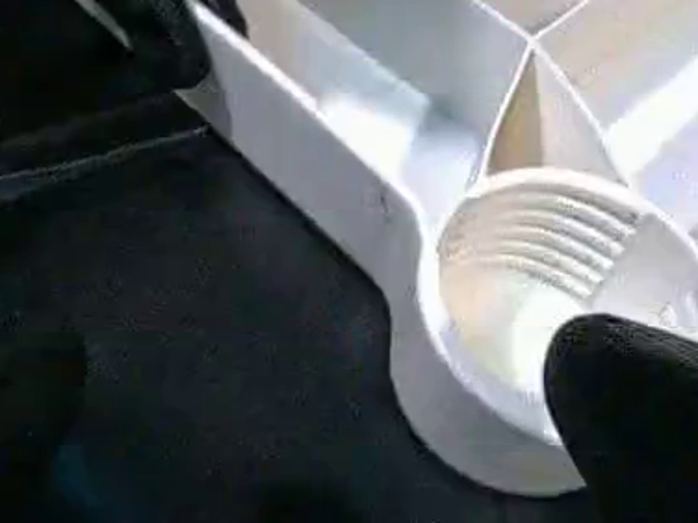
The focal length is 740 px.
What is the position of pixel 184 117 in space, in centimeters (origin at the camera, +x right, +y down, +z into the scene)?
(-4.7, -4.1, 20.4)

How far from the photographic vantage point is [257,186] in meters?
0.195

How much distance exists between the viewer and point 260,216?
0.190 m

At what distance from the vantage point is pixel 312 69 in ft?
0.722

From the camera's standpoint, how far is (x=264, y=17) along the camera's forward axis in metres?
0.230

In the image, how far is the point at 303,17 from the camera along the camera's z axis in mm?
231

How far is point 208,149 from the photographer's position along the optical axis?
0.199 m

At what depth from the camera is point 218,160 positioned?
197 mm

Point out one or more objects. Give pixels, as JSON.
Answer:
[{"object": "threaded corner socket", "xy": [559, 275]}]

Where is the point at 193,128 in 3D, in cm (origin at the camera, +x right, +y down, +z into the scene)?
(-4.4, -3.8, 20.2)

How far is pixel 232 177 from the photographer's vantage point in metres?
0.195
